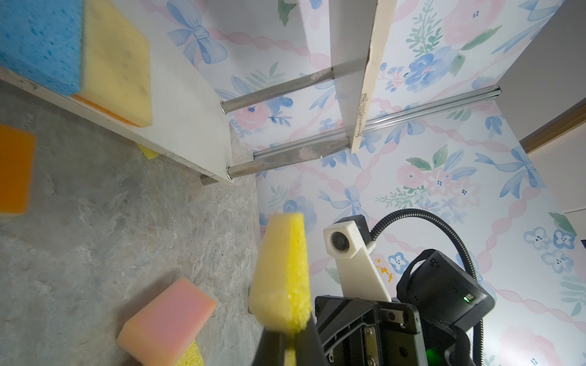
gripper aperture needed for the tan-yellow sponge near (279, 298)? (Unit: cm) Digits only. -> 2.2
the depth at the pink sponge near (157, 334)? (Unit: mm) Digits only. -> 242
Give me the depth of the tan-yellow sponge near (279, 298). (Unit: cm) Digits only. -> 7.1
